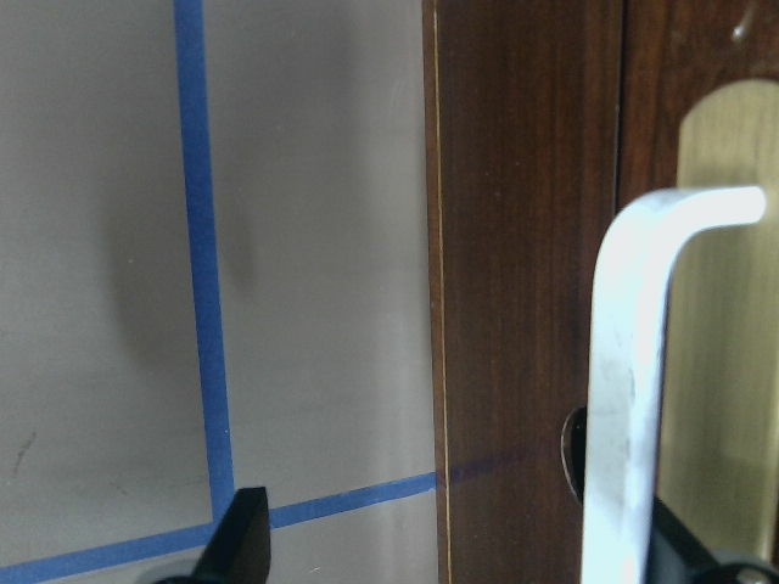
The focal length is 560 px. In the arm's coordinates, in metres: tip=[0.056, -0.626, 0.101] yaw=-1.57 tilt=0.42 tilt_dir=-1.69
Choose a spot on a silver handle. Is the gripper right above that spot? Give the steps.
Silver handle: at (628, 365)
Where the gripper would land: (326, 387)
Error right in the picture ≈ 0.012 m
Error up in the picture ≈ 0.052 m
Picture right, in the arm's axes = (cos(yaw), sin(yaw)) = (cos(-1.57), sin(-1.57)) = (0.001, -1.000)
Picture up, in the arm's axes = (-sin(yaw), cos(yaw)) = (1.000, 0.001)
Move = error right × picture right + error up × picture up = 0.012 × (0.001, -1.000) + 0.052 × (1.000, 0.001) = (0.052, -0.012) m
Goal = tip + move = (0.056, -0.626) + (0.052, -0.012) = (0.108, -0.638) m
Length of the move = √(0.052² + (-0.012)²) = 0.053 m
Lined up (within 0.02 m)? 0.053 ≥ 0.02, so no
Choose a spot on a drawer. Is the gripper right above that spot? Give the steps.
Drawer: at (659, 49)
Where the gripper would land: (326, 387)
Error right in the picture ≈ 0.056 m
Error up in the picture ≈ 0.120 m
Picture right, in the arm's axes = (cos(yaw), sin(yaw)) = (cos(-1.57), sin(-1.57)) = (0.001, -1.000)
Picture up, in the arm's axes = (-sin(yaw), cos(yaw)) = (1.000, 0.001)
Move = error right × picture right + error up × picture up = 0.056 × (0.001, -1.000) + 0.120 × (1.000, 0.001) = (0.120, -0.056) m
Goal = tip + move = (0.056, -0.626) + (0.120, -0.056) = (0.176, -0.682) m
Length of the move = √(0.120² + (-0.056)²) = 0.132 m
Lined up (within 0.02 m)? 0.132 ≥ 0.02, so no
